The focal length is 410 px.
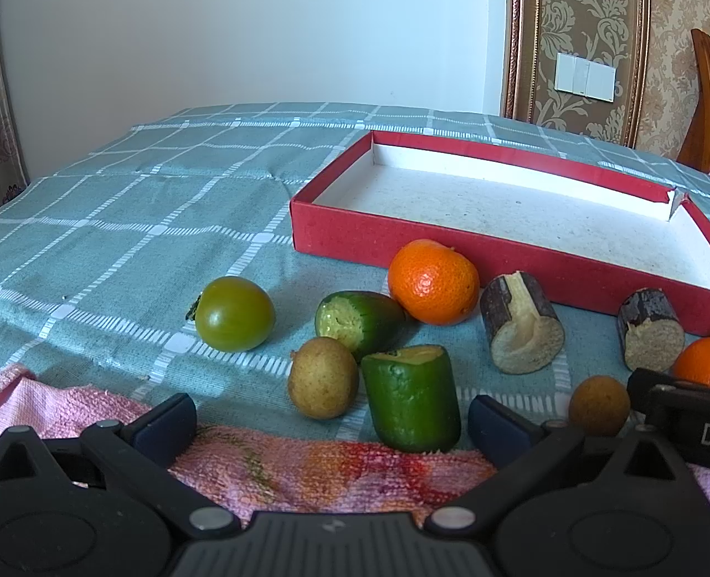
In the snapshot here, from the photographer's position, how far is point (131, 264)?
0.243m

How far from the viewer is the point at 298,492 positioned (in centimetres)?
10.8

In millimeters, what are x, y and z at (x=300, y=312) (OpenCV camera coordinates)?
(-27, 12, 207)

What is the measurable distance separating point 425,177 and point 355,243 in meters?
0.159

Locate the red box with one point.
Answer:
[418, 232]

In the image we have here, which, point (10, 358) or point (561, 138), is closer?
point (10, 358)

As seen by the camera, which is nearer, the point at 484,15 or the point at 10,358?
the point at 10,358

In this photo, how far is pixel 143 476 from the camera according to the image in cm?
6.7

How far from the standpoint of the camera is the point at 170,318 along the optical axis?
7.81 inches

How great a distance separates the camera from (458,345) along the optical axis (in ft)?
0.614

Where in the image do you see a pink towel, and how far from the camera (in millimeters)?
[321, 473], 117 millimeters

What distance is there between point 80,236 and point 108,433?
0.266m

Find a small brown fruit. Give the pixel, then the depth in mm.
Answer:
[323, 377], 141 mm

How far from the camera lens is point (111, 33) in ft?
2.253

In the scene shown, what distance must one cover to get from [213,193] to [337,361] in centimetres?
24.7

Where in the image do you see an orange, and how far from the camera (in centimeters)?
(433, 280), 17.7 centimeters

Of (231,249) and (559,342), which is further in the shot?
(231,249)

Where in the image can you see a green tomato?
(234,312)

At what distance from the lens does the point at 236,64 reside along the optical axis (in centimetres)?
78.2

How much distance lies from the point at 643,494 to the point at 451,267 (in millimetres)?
131

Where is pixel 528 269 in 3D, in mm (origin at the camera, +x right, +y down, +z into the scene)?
(91, -11, 204)

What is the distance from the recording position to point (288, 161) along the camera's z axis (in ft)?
1.301
